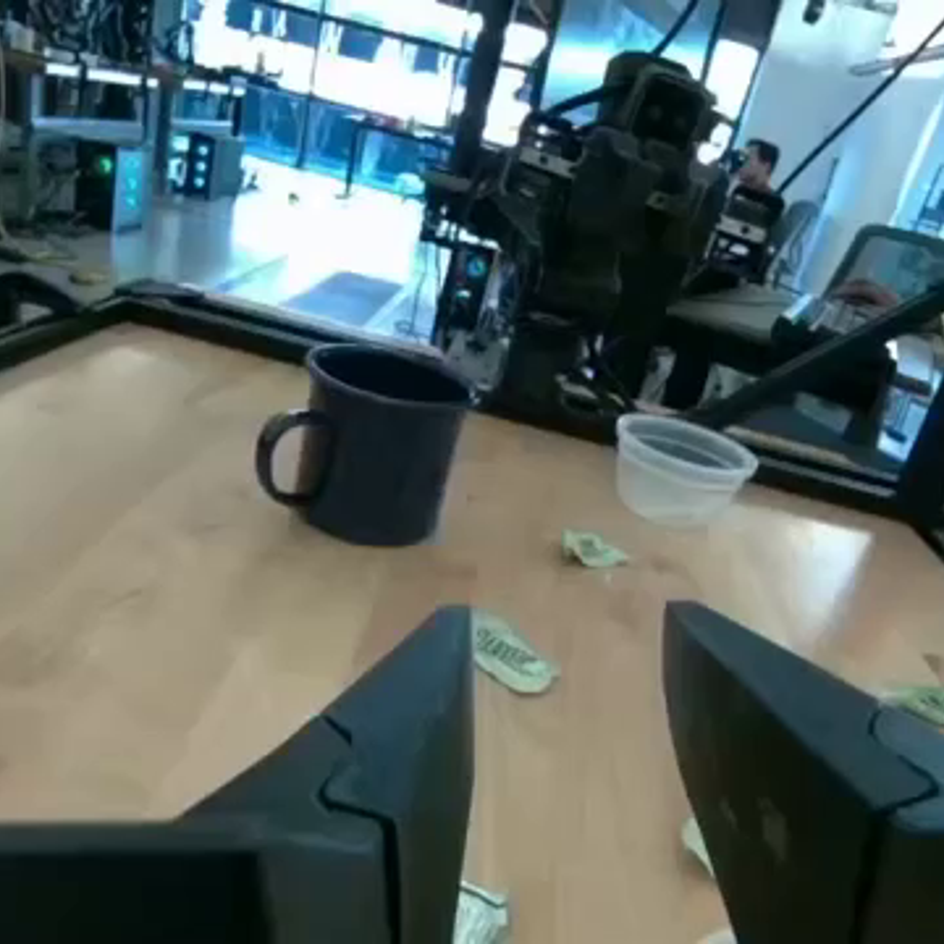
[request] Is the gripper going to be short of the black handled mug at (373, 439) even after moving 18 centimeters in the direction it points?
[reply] Yes.
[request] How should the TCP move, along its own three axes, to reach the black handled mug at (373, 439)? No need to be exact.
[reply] 7 centimeters left; 8 centimeters down; 35 centimeters forward.
